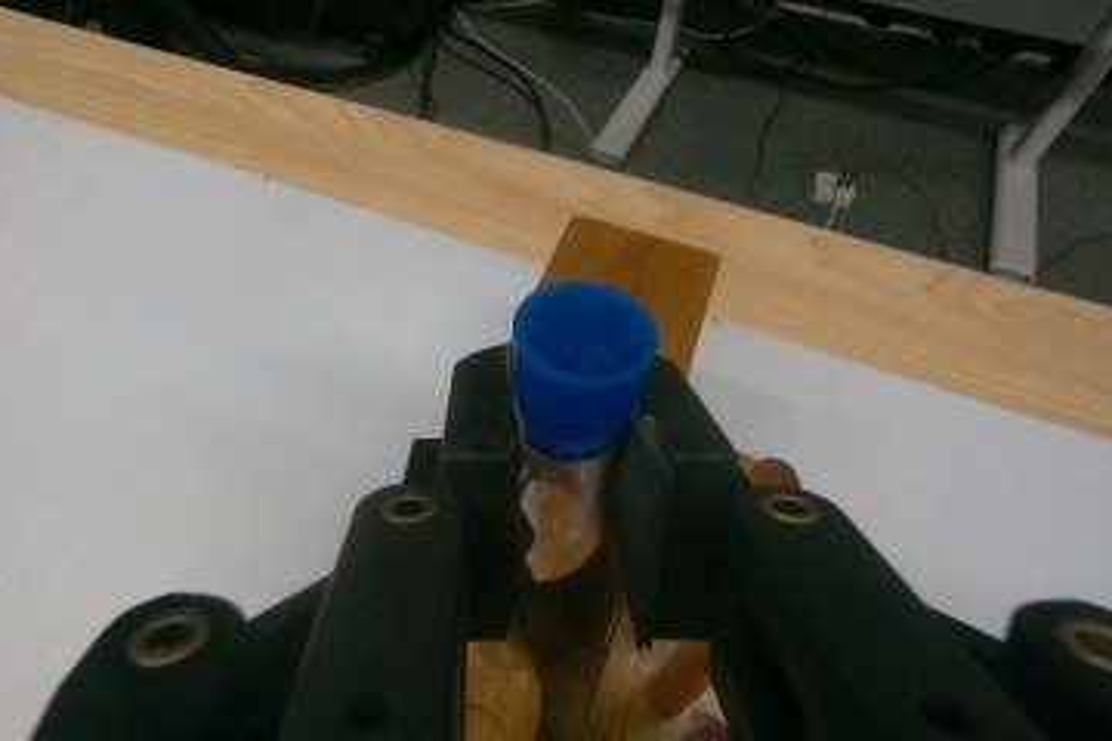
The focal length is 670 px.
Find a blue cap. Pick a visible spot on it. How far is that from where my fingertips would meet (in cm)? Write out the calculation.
Where the fingertips would meet: at (545, 420), depth ≈ 11.2 cm
Blue cap: at (582, 325), depth ≈ 8.3 cm
Ahead = object depth − fingertip depth = 8.3 − 11.2 = -2.9 cm
Right of the fingertips ≈ 0.2 cm
Down from the fingertips ≈ -1.4 cm
Distance = √(ahead² + right² + down²) = √((-2.9)² + 0.2² + (-1.4)²) = 3.2 cm
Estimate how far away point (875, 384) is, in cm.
23.6
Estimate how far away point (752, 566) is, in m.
0.066
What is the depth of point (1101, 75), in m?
1.144
